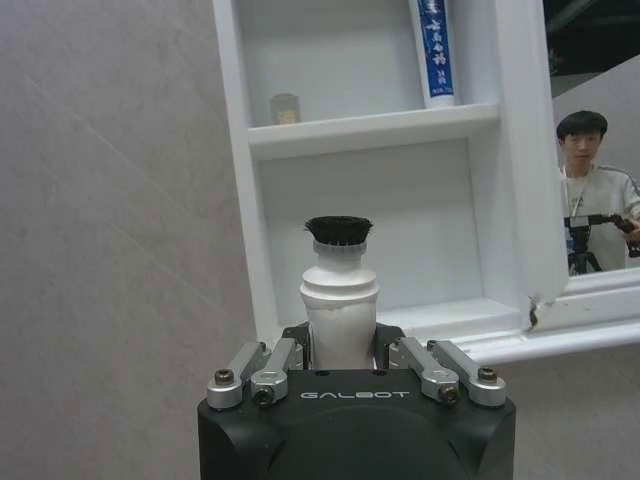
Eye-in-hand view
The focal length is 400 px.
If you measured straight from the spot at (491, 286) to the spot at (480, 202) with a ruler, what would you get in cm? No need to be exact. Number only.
10

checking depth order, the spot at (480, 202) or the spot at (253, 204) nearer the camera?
spot at (253, 204)

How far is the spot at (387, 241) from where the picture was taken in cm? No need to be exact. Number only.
50

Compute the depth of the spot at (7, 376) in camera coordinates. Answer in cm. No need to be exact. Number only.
47

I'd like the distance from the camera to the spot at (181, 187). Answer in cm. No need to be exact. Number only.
48

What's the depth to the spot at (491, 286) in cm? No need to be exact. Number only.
48

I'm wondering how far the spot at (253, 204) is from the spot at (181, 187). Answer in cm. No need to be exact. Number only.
14

